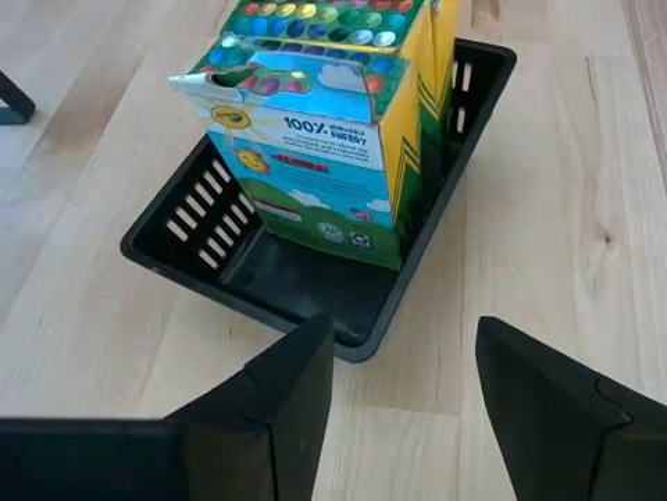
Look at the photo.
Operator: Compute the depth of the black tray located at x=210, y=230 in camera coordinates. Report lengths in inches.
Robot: About 8.6 inches.
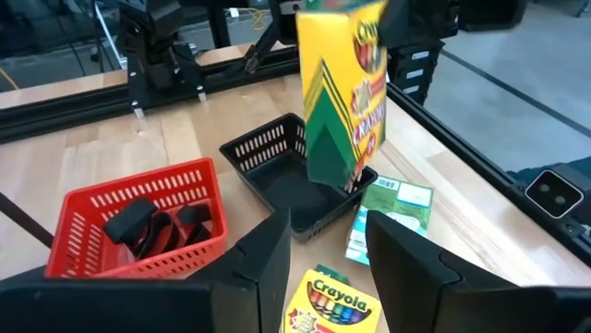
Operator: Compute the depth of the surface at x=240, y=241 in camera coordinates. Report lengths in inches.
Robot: About 3.0 inches.
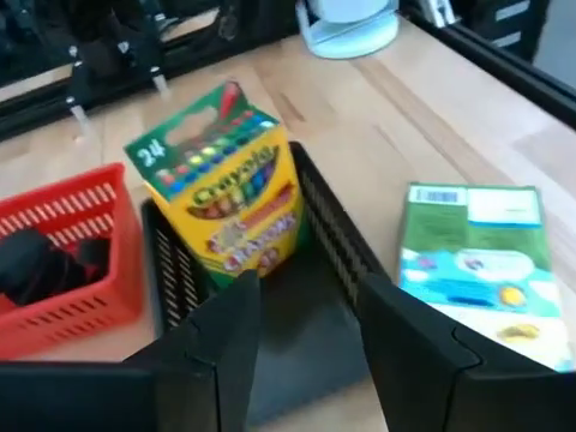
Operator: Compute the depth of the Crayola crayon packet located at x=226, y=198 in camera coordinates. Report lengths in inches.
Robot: About 7.8 inches.
